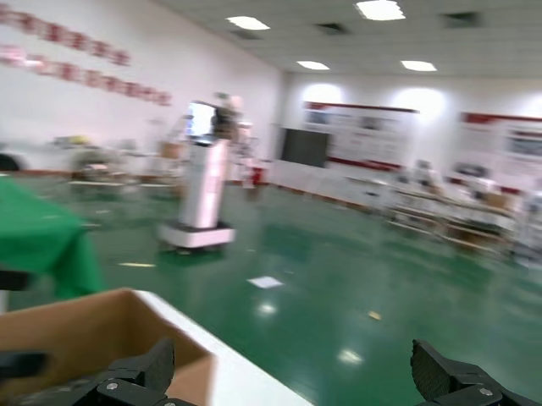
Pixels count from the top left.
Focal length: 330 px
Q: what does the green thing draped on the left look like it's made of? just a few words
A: fabric, like a tablecloth
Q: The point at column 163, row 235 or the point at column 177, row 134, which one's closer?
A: The point at column 163, row 235.
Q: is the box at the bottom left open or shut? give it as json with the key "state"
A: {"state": "open"}
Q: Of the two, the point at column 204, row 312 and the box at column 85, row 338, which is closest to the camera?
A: The box at column 85, row 338.
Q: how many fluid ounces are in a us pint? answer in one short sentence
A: there are 16 us fluid ounces in a us pint.
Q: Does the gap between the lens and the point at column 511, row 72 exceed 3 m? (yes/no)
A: Yes.
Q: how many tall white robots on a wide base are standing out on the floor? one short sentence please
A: there's one tall white robot standing on the floor.
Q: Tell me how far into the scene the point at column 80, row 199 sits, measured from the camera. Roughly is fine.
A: 4.6 m.
